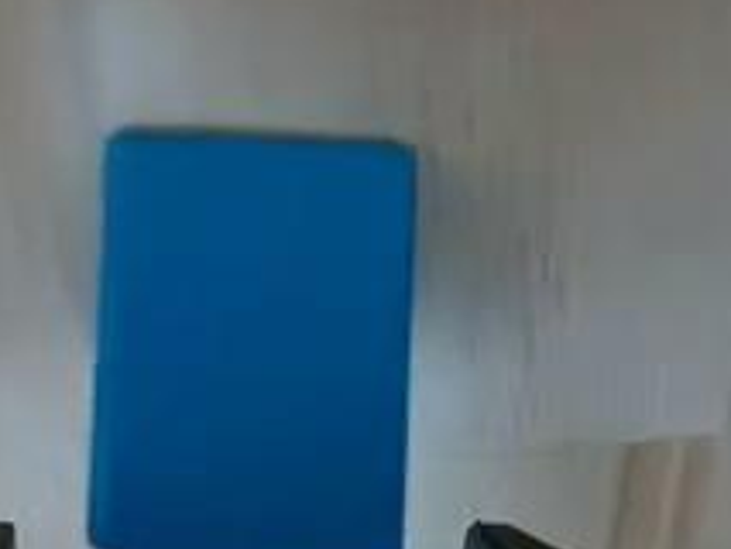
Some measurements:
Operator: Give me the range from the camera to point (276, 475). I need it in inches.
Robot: 4.0 in
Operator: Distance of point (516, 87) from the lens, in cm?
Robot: 11.0 cm
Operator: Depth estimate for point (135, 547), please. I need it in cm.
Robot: 9.8 cm
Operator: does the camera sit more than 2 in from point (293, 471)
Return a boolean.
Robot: true
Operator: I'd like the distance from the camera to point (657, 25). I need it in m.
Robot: 0.109 m
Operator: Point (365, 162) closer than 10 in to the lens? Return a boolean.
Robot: true
